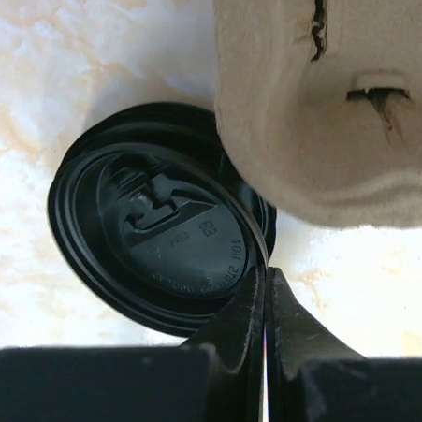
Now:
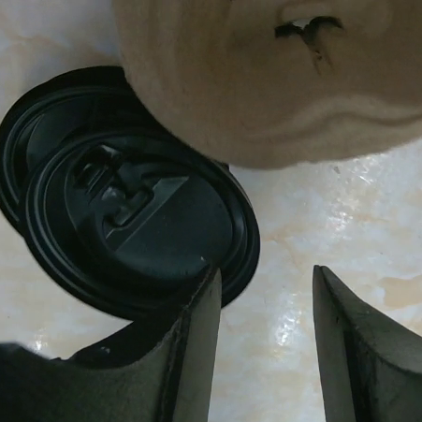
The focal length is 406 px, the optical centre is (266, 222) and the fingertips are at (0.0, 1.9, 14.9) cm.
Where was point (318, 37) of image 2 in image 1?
[388, 106]
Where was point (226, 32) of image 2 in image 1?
[302, 89]
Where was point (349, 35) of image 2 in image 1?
[416, 107]
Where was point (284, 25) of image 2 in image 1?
[357, 91]
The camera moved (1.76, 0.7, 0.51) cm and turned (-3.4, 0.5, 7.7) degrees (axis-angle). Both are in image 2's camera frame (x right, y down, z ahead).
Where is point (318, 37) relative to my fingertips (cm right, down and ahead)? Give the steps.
Match in image 1: (388, 106)
Lens distortion: small
Corrected for the turn = (388, 106) rotated by (3.4, -0.5, -7.7) degrees = (368, 64)
Disparity in x = 368 - 318 = 50 px
Pixels from centre = 368 - 266 = 102 px
Depth = (focal length × move right - pixels from centre × move ahead) / disparity = (406 × 1.76 - 102 × 0.51) / 50 = (714.56 - 52.02) / 50 = 662.54 / 50 = 13.3 cm
Right of the camera = (x - centre x) × depth / focal length = (318 - 266) × 13.3 / 406 = 1.7 cm
Down from the camera = (y - centre y) × depth / focal length = (37 - 222) × 13.3 / 406 = -6.1 cm
From the fingertips = (right, down, depth) - fingertips = (1.7, -6.1, 13.3) - (0.0, 1.9, 14.9) = (1.7, -8.0, -1.6) cm
If I closed now, would that point be between the fingertips? no
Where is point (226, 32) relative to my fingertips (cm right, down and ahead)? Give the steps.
Match in image 1: (302, 89)
Lens distortion: small
Corrected for the turn = (302, 89) rotated by (3.4, -0.5, -7.7) degrees = (279, 58)
Disparity in x = 279 - 226 = 53 px
Pixels from centre = 279 - 266 = 13 px
Depth = (focal length × move right - pixels from centre × move ahead) / disparity = (406 × 1.76 - 13 × 0.51) / 53 = (714.56 - 6.63) / 53 = 707.93 / 53 = 13.4 cm
Right of the camera = (x - centre x) × depth / focal length = (226 - 266) × 13.4 / 406 = -1.3 cm
Down from the camera = (y - centre y) × depth / focal length = (32 - 222) × 13.4 / 406 = -6.3 cm
From the fingertips = (right, down, depth) - fingertips = (-1.3, -6.3, 13.4) - (0.0, 1.9, 14.9) = (-1.3, -8.2, -1.5) cm
If I closed now, would that point be between the fingertips? no
